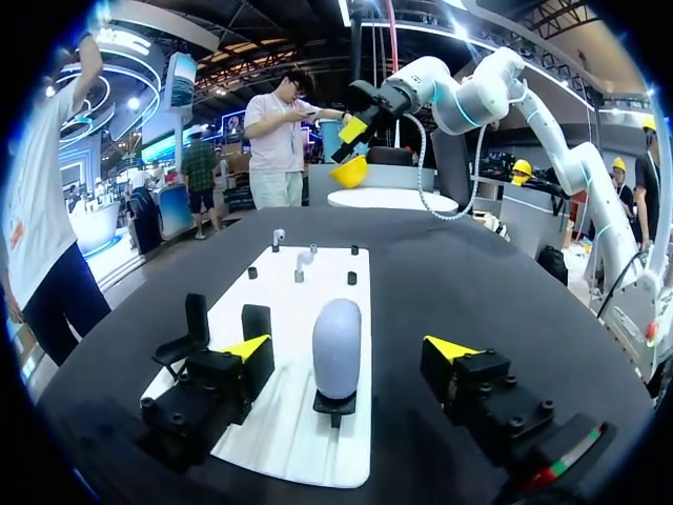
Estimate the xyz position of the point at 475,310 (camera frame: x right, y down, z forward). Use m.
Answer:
(0.132, 0.055, 0.195)

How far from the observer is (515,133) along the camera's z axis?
3.479 metres

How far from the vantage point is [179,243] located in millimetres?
2406

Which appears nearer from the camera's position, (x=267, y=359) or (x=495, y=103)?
(x=267, y=359)

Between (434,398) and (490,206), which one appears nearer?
(434,398)

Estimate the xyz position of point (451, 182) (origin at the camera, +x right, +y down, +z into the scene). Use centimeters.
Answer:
(58.2, -41.6, 108.2)

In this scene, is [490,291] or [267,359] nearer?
[267,359]

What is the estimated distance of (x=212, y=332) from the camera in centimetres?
15.6

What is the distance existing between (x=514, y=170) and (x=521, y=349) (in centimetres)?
222.4

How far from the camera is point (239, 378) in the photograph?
68 millimetres

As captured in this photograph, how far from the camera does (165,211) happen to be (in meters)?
2.129

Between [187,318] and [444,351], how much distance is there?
175mm

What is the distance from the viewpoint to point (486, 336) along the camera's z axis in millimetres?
159

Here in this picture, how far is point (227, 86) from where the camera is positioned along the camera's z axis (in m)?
4.027

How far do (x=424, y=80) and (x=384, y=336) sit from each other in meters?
0.467

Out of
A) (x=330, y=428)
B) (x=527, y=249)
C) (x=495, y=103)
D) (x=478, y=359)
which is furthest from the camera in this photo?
(x=527, y=249)

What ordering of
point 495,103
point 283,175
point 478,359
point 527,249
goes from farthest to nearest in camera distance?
point 527,249
point 283,175
point 495,103
point 478,359

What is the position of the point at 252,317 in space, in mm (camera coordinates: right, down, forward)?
(-60, 38, 129)

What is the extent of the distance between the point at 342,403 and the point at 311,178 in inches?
57.07

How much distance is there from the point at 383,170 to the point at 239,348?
1.372 meters

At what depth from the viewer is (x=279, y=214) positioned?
60.0 cm

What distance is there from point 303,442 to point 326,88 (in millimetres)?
6601

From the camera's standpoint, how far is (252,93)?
4638 millimetres
